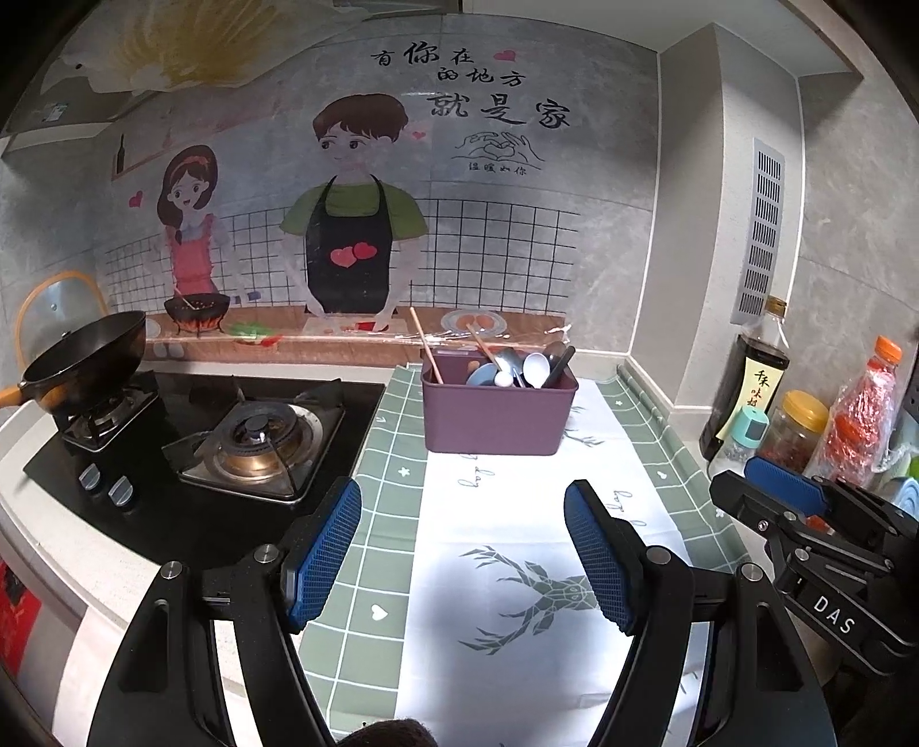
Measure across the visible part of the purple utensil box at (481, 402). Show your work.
True size ≈ 18.0 cm
Edge pixels: (423, 401), (571, 404)
Size in the image = √((571 - 423)² + (404 - 401)²) = 148 px
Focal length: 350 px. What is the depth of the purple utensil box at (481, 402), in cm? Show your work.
Depth = focal length × true size / size in the image = 350 × 18.0 / 148 = 42.6 cm
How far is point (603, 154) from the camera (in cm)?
47.3
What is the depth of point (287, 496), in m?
0.349
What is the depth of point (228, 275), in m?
0.582
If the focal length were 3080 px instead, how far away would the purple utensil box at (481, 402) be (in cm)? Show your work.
Depth = focal length × true size / size in the image = 3080 × 18.0 / 148 = 374.6 cm
